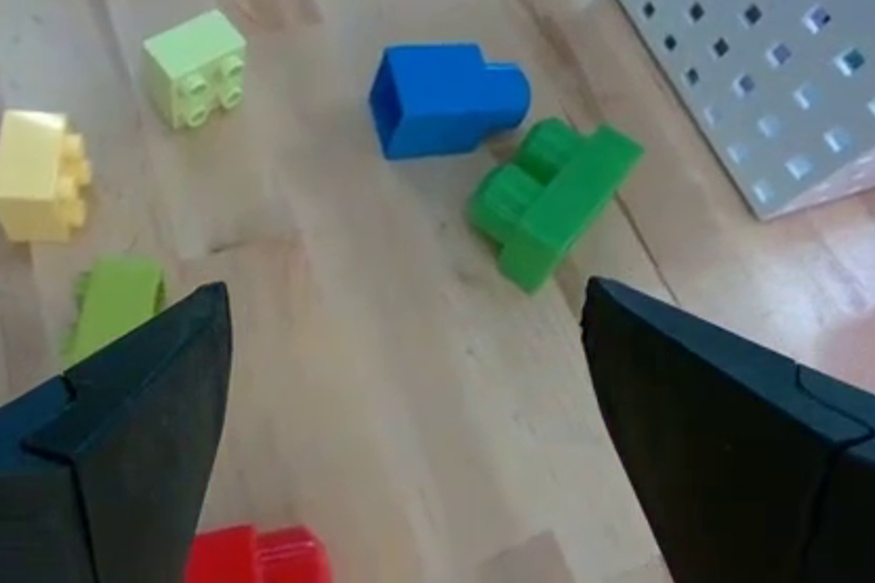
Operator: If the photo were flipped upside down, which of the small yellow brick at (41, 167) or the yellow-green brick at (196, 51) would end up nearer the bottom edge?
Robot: the yellow-green brick
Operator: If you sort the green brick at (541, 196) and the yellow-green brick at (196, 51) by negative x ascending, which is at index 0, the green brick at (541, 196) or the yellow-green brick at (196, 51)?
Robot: the green brick
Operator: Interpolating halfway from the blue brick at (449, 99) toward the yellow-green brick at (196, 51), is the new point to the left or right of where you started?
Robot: left
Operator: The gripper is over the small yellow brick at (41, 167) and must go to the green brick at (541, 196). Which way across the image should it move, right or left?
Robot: right
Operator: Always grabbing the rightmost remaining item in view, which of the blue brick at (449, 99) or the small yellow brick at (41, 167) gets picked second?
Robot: the small yellow brick
